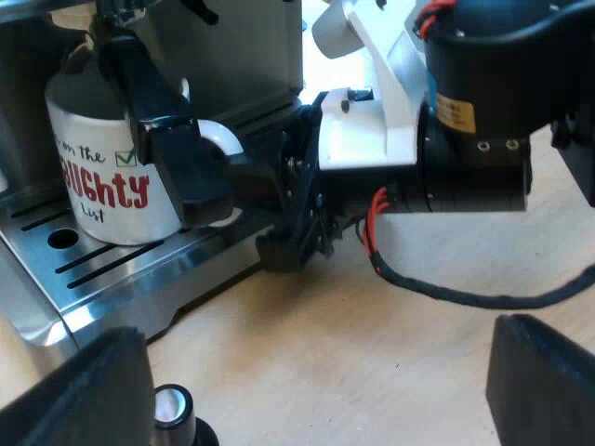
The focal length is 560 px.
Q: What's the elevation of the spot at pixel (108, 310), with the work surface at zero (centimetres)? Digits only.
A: 5.3
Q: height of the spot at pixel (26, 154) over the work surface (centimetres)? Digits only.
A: 8.9
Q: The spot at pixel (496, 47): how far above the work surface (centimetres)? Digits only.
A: 23.1
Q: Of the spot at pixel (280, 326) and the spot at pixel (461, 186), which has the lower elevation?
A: spot at pixel (280, 326)
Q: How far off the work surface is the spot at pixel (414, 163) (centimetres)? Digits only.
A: 16.3
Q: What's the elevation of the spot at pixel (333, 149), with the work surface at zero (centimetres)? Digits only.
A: 15.8
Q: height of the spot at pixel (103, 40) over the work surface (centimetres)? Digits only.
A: 19.7
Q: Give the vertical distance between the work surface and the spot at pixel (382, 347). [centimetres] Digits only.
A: 0.0
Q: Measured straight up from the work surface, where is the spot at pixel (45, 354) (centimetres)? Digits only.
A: 4.3
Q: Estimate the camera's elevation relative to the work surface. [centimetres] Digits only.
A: 33.0
